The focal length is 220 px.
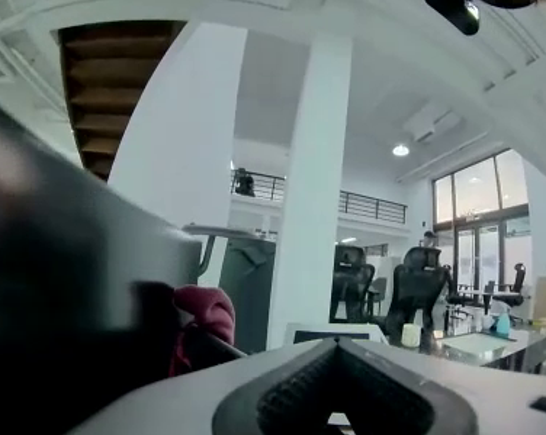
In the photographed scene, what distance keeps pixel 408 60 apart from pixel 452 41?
1.492 ft

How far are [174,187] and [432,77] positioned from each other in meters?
2.183

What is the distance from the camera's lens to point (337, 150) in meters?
0.918

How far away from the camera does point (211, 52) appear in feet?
5.587

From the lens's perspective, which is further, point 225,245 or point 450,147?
point 450,147

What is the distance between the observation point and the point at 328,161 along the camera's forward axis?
0.902m

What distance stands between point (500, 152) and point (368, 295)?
602.0 cm

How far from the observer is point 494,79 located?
1134 millimetres

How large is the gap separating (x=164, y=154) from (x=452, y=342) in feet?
6.743

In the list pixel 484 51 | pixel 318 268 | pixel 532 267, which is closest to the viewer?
pixel 318 268

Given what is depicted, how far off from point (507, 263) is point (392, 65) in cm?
539.2

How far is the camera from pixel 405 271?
1.407 meters

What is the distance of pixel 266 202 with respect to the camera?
690.5 centimetres

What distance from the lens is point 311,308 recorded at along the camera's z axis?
0.780 metres

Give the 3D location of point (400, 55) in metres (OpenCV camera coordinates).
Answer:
(0.818, -1.186, 1.193)

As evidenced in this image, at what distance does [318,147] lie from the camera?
0.908m

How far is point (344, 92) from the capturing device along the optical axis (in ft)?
3.253

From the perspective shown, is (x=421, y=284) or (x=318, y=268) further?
(x=421, y=284)

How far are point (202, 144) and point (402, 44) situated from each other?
6.491 ft

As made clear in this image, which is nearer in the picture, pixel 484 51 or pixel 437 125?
pixel 484 51

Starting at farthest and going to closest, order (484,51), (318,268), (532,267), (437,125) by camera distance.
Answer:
(437,125) → (532,267) → (484,51) → (318,268)

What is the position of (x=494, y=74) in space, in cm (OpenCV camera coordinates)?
(179.5, -133.5, 109.7)

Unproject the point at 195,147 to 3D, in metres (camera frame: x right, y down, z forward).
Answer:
(-0.726, -0.641, 2.027)
